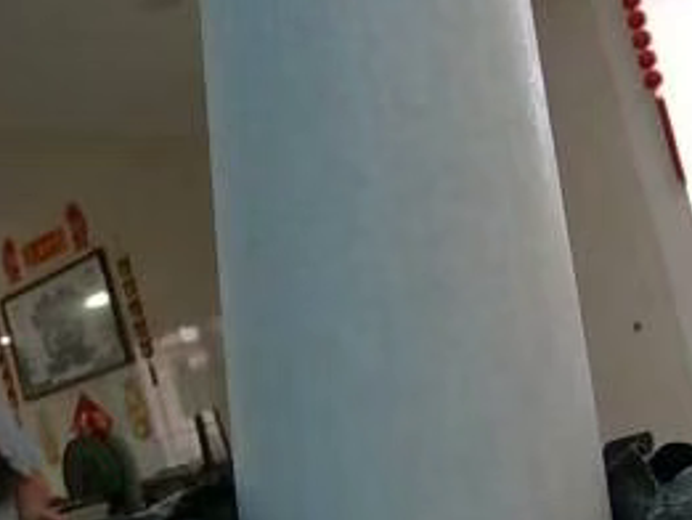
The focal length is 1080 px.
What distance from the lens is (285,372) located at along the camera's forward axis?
8.4cm

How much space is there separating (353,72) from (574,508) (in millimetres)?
38

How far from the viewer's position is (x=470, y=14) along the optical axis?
90 mm

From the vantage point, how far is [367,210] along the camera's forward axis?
0.09 meters

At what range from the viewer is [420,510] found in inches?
3.13

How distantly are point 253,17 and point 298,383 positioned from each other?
3.1cm

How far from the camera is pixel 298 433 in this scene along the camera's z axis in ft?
0.27

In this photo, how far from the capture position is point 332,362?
0.269 ft

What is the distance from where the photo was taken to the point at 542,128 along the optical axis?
9.6 cm

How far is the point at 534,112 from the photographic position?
3.75 inches

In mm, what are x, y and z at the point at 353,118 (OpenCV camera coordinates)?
(1, -11, 87)

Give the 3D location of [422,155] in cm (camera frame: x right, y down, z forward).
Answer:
(0.6, -0.8, 8.6)

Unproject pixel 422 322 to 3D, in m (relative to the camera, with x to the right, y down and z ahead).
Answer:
(0.006, 0.005, 0.082)

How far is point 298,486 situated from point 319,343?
11 millimetres

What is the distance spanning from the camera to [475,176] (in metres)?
0.09
